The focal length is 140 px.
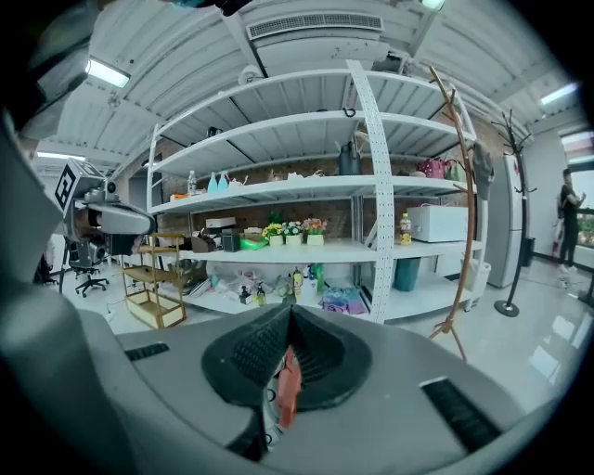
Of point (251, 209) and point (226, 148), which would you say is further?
point (251, 209)

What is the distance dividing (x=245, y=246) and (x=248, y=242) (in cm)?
3.6

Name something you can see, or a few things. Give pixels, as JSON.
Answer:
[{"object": "red vacuum cleaner", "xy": [288, 389]}]

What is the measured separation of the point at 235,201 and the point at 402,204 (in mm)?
1653

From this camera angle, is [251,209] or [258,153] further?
[251,209]

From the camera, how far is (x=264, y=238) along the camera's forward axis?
1149 millimetres

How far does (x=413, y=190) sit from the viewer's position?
0.920m

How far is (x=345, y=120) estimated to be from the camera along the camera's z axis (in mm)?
676

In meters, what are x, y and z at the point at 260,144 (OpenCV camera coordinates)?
(-0.271, -0.739, 0.985)

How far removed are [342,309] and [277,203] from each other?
1135 mm

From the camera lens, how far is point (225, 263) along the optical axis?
63.56 inches

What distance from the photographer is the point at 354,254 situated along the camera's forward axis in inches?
29.70

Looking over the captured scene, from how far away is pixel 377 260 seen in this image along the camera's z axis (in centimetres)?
72.5

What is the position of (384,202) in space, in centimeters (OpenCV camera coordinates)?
(49.7, -18.7, 68.3)

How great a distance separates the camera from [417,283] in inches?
40.24

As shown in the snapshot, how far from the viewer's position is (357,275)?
51.14 inches

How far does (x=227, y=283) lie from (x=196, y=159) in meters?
1.168
